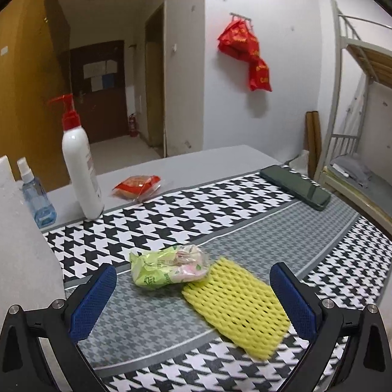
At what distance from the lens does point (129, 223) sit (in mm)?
267

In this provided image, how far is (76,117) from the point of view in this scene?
20.8 centimetres

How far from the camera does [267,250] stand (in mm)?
226

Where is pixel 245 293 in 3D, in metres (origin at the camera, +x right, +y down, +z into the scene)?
(0.051, 0.098, 0.166)

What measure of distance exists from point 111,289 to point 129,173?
34.0 centimetres

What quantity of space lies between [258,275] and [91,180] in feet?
0.864

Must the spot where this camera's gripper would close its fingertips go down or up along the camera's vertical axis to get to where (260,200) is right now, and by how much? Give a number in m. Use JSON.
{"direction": "up", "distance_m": 0.037}

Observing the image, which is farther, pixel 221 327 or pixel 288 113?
pixel 288 113

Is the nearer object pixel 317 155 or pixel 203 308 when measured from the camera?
pixel 203 308

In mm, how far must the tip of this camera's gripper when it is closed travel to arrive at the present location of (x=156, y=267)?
57

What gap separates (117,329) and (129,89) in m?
3.831

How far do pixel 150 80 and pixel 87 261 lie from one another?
268.3 cm

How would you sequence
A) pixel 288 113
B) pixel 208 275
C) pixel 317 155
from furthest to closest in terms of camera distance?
pixel 317 155
pixel 288 113
pixel 208 275

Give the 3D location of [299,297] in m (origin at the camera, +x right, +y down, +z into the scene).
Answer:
(0.050, 0.047, 0.068)

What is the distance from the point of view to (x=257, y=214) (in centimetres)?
28.9

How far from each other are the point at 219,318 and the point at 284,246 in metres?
0.142

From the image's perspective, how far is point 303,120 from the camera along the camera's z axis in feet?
5.753

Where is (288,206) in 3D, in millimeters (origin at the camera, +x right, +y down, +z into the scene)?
(168, 17, 307)

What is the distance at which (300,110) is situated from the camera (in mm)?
1649

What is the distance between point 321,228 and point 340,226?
54 millimetres

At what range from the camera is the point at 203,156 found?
48.5 cm

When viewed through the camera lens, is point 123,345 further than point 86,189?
No

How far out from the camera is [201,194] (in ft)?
1.092

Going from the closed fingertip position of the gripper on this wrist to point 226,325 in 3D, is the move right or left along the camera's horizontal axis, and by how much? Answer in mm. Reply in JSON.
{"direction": "right", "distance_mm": 31}

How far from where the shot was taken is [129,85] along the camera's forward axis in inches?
116.99

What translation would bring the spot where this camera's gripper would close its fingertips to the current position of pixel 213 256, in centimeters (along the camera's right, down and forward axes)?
(2.4, 3.0, 9.2)

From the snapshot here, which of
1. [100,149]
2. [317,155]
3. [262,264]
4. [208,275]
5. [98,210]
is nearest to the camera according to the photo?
[208,275]
